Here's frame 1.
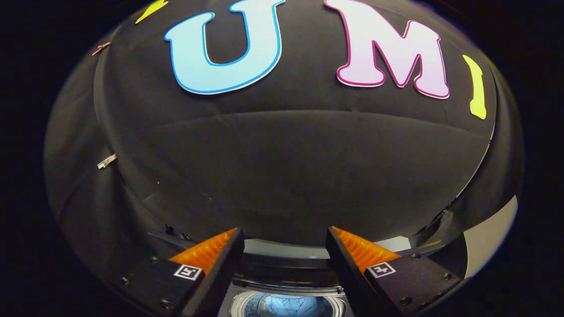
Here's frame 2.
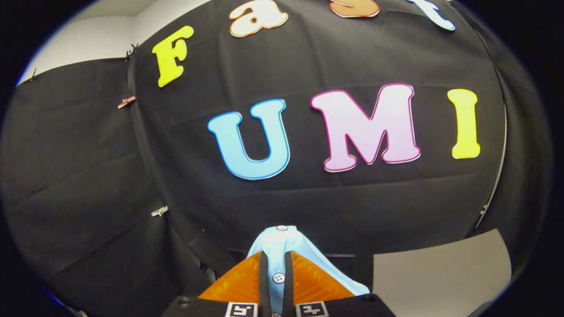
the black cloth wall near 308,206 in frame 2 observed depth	73.1 centimeters
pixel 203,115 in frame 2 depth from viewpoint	72.6 centimeters
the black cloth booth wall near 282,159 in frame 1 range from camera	42.2 centimeters
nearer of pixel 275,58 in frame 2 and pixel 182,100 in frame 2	pixel 275,58 in frame 2
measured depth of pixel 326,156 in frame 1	40.3 centimeters
